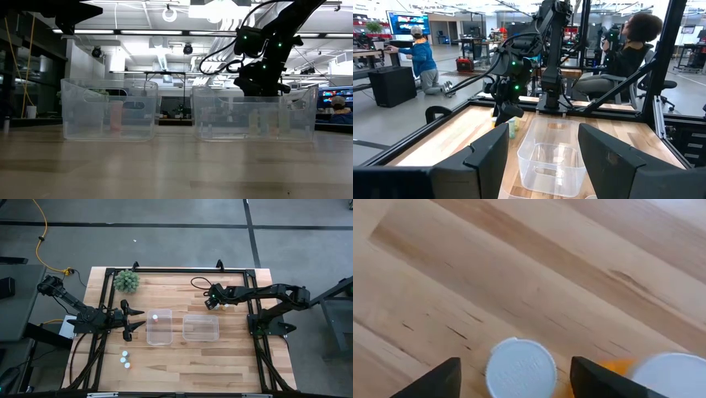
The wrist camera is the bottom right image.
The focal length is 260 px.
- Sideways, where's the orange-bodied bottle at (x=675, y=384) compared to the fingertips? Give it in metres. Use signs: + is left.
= -0.050
